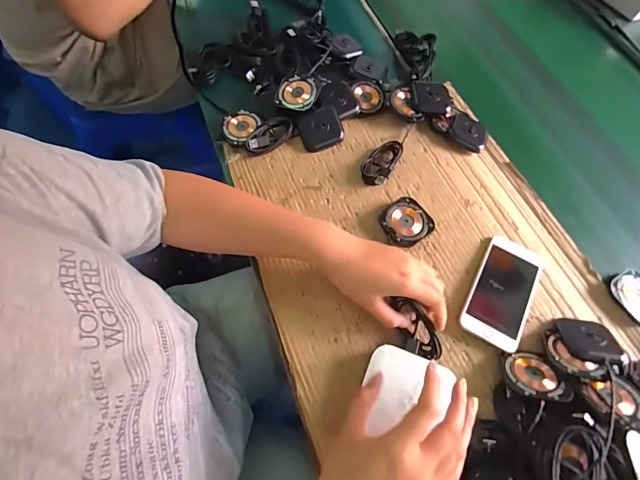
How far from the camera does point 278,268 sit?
17.72 inches

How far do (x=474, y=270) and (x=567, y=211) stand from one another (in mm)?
247

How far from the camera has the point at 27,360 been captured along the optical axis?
0.219m

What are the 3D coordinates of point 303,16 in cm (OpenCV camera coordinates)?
(-2.8, -38.7, 65.4)

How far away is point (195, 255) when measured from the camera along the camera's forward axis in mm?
1132

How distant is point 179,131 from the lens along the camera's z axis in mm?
965

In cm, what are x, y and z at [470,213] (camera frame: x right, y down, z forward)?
(19.9, -3.5, 50.0)

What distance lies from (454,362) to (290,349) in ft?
0.591

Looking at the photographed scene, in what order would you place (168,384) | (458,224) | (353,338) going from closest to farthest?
(168,384) < (353,338) < (458,224)

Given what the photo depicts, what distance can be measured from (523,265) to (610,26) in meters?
0.572

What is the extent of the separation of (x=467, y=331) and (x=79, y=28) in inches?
29.57

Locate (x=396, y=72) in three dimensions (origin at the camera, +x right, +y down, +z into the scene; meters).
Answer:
(0.126, -0.277, 0.626)

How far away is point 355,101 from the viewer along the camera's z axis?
55.8 cm

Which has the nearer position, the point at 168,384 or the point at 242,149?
the point at 168,384

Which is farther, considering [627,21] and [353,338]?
[627,21]

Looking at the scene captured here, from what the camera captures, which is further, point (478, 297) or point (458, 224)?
point (458, 224)

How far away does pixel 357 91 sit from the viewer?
22.08 inches

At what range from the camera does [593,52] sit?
0.707m

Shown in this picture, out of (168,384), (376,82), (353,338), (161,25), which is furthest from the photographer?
(161,25)

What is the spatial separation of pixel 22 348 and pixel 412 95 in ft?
1.757

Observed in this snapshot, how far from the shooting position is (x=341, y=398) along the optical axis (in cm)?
39.2

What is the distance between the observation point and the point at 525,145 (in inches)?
25.55

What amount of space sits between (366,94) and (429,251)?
0.848ft
